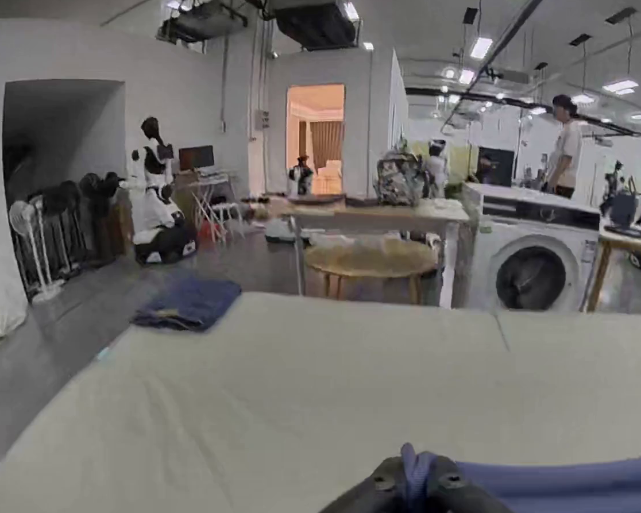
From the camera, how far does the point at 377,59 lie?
5.60 m

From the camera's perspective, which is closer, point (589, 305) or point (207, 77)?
point (589, 305)

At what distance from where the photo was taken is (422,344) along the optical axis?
2.314 feet

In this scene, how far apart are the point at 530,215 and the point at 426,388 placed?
1.04m

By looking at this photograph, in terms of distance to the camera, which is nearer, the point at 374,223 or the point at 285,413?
the point at 285,413

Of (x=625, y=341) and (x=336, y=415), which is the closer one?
(x=336, y=415)

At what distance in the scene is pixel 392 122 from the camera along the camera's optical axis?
20.514 ft

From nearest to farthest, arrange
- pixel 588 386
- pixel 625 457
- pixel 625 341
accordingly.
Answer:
pixel 625 457, pixel 588 386, pixel 625 341

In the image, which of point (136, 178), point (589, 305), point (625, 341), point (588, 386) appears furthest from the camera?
point (136, 178)

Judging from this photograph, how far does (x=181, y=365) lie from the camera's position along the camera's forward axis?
668 millimetres

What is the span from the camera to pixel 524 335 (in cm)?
69.9

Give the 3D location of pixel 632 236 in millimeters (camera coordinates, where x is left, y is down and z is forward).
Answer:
(-1593, -194, 1176)

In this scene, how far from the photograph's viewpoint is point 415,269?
1.62 m

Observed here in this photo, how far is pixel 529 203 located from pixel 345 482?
1.31 metres

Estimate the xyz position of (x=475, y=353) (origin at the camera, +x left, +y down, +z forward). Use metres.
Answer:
(-0.346, 0.216, 0.653)

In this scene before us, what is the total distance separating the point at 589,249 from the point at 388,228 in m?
0.97

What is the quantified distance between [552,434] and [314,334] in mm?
569

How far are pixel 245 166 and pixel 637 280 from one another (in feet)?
21.10

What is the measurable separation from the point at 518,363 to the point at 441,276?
1119 millimetres

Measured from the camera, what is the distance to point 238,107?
5747 millimetres

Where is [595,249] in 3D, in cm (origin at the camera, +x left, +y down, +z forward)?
(-124.6, -9.1, 114.2)

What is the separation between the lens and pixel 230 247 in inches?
158.71

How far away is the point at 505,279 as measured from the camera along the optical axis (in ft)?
4.41
